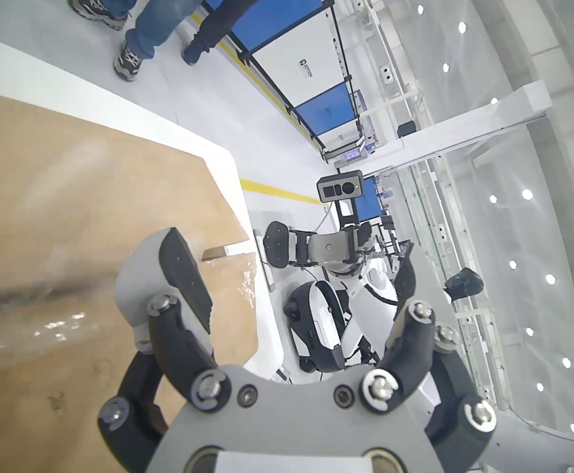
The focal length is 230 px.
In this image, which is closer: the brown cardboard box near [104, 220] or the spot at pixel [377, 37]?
the brown cardboard box near [104, 220]
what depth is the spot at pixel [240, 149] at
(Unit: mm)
2020mm
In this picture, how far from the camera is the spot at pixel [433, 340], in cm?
6.9cm
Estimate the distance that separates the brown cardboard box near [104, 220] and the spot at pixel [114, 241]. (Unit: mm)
15mm
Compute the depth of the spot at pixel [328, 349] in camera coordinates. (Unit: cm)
168.3cm
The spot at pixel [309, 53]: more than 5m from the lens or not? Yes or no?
no
